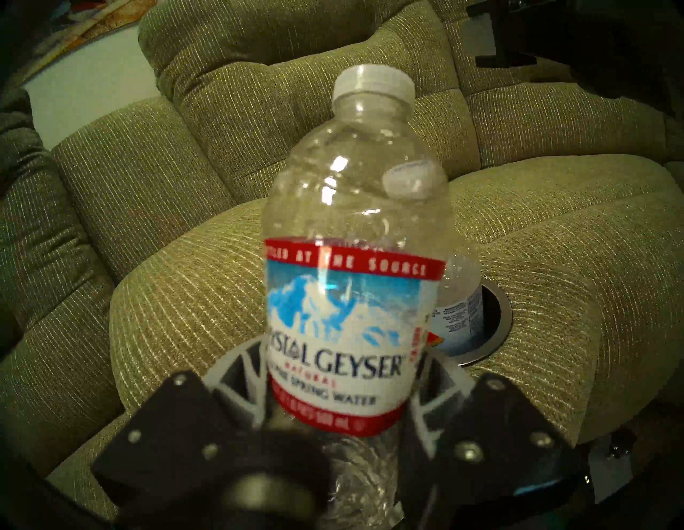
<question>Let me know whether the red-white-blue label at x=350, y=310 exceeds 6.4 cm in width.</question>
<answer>no</answer>
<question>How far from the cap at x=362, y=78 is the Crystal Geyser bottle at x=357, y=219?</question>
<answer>roughly 5.8 cm</answer>
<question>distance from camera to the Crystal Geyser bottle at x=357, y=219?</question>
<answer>roughly 8.0 cm</answer>
